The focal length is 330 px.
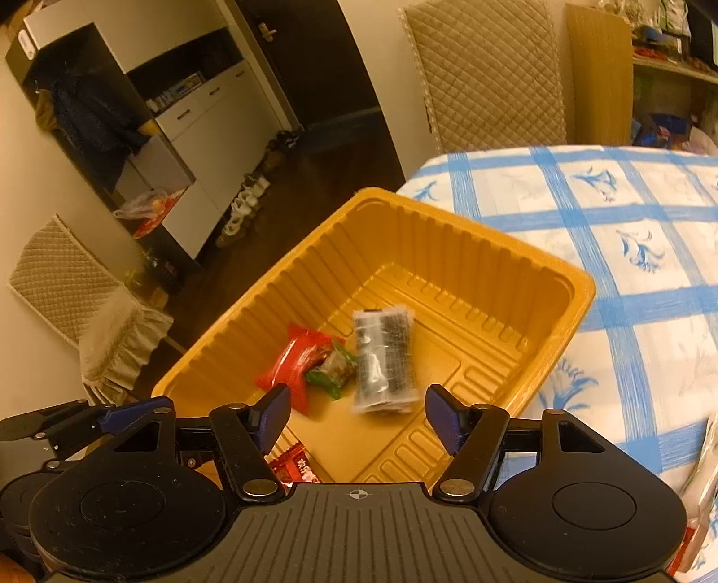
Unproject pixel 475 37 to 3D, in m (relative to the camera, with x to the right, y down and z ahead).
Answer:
(0.319, -0.744, 0.647)

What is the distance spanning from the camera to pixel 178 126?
1584 mm

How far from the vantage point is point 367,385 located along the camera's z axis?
231 millimetres

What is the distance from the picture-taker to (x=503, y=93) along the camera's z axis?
0.754 metres

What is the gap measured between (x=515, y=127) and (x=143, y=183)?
2031 mm

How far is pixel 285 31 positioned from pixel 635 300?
300.2cm

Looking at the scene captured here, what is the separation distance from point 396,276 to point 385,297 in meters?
0.024

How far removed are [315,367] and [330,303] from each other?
68 mm

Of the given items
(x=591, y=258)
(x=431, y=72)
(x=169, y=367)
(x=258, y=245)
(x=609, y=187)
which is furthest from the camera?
(x=258, y=245)

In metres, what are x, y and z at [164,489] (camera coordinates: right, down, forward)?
(-0.038, 0.035, 0.050)

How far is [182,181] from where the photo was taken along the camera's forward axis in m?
1.721

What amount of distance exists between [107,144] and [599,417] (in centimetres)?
209.9

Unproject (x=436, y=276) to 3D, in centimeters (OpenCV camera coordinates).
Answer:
(6.6, -2.9, 27.9)

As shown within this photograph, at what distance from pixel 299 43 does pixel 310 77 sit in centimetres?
34.3

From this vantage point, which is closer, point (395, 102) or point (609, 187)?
point (609, 187)

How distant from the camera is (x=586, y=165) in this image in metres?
0.313

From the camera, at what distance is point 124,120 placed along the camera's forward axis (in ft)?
4.284

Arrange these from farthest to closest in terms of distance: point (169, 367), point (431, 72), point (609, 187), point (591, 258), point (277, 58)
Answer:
1. point (277, 58)
2. point (169, 367)
3. point (431, 72)
4. point (609, 187)
5. point (591, 258)

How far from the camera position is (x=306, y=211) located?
1.889 m

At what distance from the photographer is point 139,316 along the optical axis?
1179mm

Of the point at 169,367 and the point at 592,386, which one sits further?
the point at 169,367

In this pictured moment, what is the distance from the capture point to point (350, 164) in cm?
205.6

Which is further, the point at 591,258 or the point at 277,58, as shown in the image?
the point at 277,58
